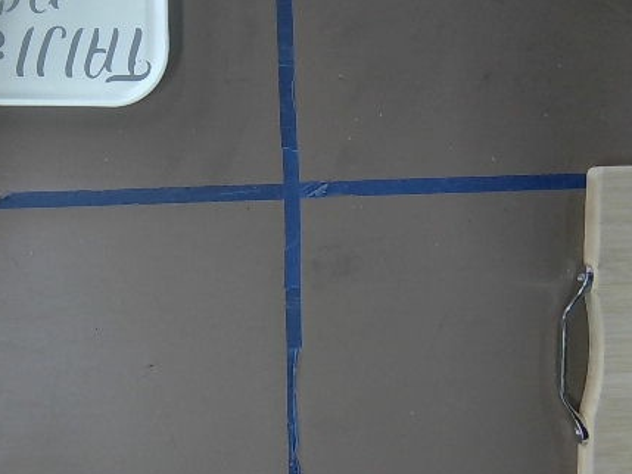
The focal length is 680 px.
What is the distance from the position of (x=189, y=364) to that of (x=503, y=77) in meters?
0.267

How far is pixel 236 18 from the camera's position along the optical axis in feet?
1.353

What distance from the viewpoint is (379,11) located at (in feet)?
1.379

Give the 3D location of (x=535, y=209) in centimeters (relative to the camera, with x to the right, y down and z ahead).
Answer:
(13.9, -1.7, 44.3)

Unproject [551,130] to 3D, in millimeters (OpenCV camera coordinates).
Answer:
(147, -67, 438)

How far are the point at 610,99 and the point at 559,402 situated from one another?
0.198 metres

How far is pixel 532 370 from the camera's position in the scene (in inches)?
17.85

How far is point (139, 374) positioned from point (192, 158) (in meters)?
0.142

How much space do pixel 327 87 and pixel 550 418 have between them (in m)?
0.261

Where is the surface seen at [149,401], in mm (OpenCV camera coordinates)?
(-107, 106, 431)

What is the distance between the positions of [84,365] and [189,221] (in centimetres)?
11.4

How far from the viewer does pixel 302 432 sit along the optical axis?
0.443 m

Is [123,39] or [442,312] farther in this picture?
[442,312]

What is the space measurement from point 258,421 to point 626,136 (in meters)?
0.297

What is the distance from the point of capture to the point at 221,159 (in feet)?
1.379

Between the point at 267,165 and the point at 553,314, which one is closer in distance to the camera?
the point at 267,165

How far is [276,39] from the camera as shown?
416 mm

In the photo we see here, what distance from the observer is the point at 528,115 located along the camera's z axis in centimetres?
43.6

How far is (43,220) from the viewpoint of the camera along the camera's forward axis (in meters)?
0.412

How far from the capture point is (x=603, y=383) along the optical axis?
1.455ft
